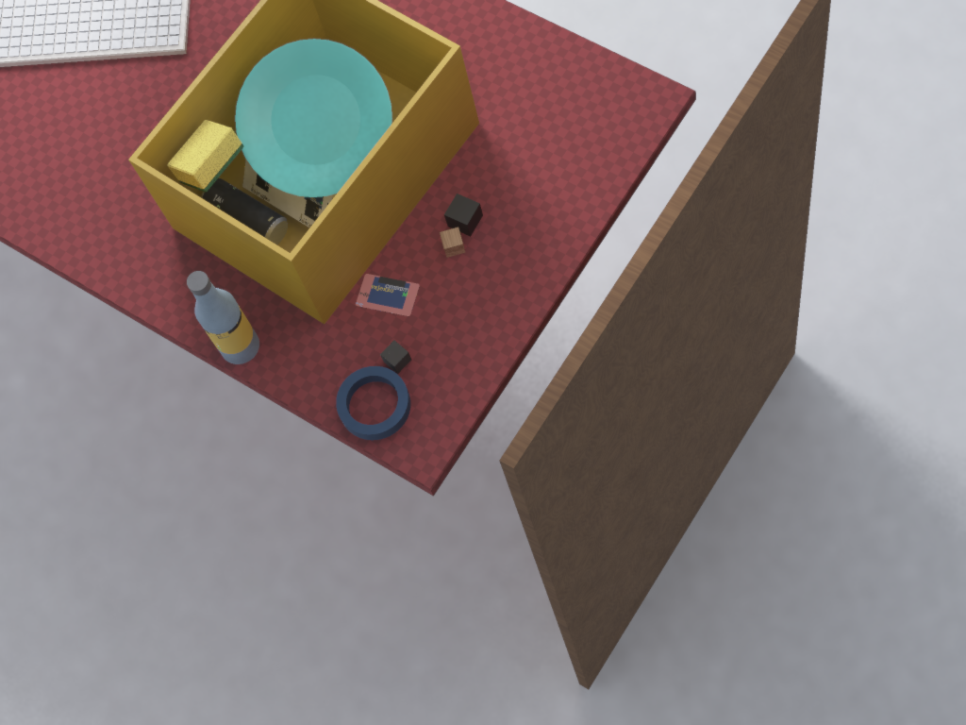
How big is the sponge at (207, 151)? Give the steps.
Physical size ≈ 10.5 cm
Edge pixels: (182, 183), (228, 128)
Size in pixels = √((228 - 182)² + (183 - 128)²) = 72 px
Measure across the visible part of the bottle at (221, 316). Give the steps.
Physical size ≈ 5.7 cm
Edge pixels: (204, 328), (237, 305)
Size in pixels = √((237 - 204)² + (328 - 305)²) = 40 px
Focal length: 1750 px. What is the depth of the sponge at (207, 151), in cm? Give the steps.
Distance from the camera = focal length · physical size / size in pixels = 1750 · 10.5 / 72 = 255.2 cm
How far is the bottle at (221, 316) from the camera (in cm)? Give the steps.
Distance from the camera = focal length · physical size / size in pixels = 1750 · 5.7 / 40 = 249.4 cm
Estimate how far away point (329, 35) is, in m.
2.763
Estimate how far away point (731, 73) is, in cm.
363.9
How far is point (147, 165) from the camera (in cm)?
249.4
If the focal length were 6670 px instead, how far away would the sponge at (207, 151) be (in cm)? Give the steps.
Distance from the camera = focal length · physical size / size in pixels = 6670 · 10.5 / 72 = 972.7 cm
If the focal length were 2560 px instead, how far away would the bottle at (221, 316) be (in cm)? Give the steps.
Distance from the camera = focal length · physical size / size in pixels = 2560 · 5.7 / 40 = 364.8 cm
